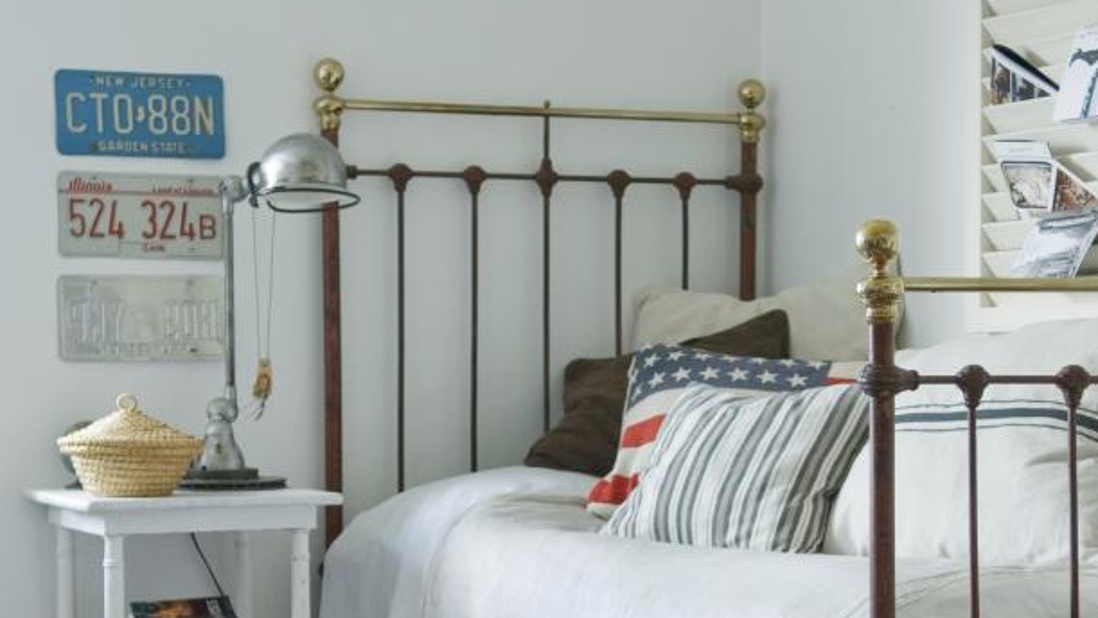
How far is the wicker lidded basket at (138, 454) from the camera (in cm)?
386.5
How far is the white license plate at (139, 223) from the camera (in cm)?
417.6
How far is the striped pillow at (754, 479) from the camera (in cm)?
357.6
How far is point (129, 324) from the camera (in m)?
4.195
